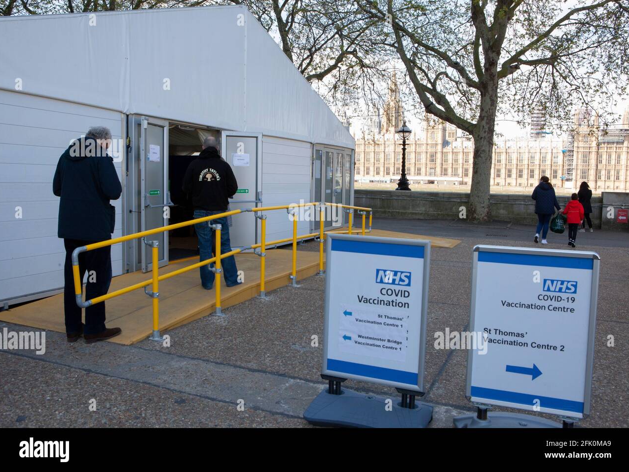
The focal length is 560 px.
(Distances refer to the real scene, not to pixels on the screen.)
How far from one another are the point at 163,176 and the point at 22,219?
2528 millimetres

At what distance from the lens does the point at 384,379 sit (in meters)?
3.99

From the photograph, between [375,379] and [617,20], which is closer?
[375,379]

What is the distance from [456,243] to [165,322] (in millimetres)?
10129

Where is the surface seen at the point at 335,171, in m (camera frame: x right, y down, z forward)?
(0.57, -1.77, 15.34)

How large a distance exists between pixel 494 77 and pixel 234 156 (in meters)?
14.7

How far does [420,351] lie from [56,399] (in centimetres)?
270

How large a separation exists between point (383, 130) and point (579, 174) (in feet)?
200

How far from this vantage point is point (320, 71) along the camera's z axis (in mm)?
24921

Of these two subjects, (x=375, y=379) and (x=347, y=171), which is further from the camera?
(x=347, y=171)

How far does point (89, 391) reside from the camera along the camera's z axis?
14.1 feet

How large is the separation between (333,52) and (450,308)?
18298mm

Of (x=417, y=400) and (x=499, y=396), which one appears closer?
(x=499, y=396)

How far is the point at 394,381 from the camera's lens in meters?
3.96

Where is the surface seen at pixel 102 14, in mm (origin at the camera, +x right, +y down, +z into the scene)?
(-2760, -2885, 7273)

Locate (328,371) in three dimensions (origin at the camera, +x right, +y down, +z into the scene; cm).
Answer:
(11, 101, 418)

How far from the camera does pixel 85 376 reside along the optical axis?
459cm

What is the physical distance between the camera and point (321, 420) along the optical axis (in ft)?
12.5

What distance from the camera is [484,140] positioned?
22.0m

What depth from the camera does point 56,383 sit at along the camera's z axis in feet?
14.6

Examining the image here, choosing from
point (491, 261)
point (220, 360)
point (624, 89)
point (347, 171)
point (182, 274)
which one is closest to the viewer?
point (491, 261)

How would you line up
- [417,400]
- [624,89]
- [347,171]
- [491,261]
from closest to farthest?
[491,261] < [417,400] < [347,171] < [624,89]

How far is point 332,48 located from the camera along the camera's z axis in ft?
76.0
